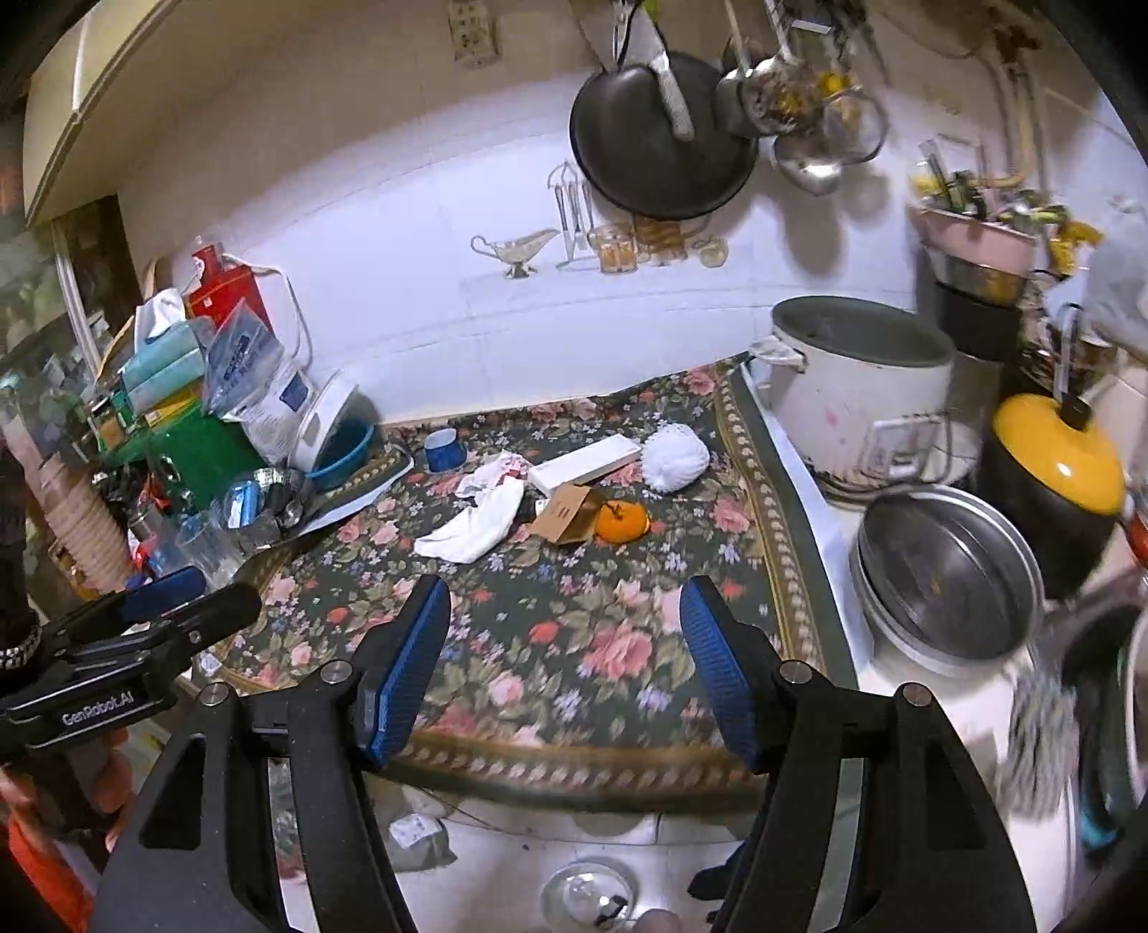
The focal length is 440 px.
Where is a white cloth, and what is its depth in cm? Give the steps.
Location: (480, 526)
Endpoints: (436, 557), (524, 492)
Size in pixels = sqrt((524 - 436)^2 + (557 - 492)^2) = 109 px
Physical size ≈ 13.1 cm
Depth = focal length * physical size / size in pixels = 440 * 13.1 / 109 = 52.9 cm
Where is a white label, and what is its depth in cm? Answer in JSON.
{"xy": [412, 827], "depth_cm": 75.0}
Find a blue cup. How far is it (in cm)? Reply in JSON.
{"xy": [444, 448], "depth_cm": 64.9}
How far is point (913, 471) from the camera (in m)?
0.379
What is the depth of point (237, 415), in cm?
54.3
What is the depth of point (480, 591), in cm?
45.5
